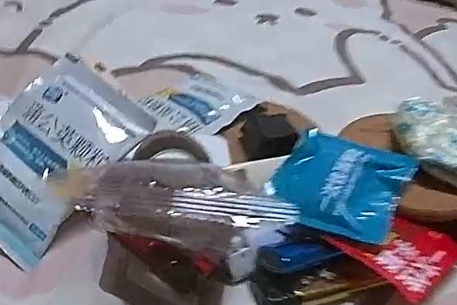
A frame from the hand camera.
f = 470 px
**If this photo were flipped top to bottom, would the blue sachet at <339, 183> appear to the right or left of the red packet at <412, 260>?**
left

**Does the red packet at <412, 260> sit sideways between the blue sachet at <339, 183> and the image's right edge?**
yes

